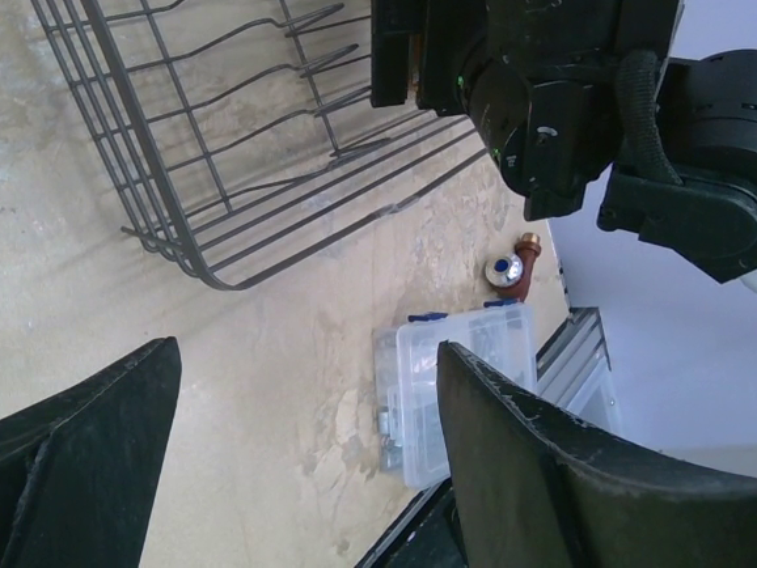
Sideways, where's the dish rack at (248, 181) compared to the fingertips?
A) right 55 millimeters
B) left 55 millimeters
B
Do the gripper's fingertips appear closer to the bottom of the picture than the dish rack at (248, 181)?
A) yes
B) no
A
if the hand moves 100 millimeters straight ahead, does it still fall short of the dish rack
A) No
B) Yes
B
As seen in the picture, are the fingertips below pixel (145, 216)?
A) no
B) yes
B
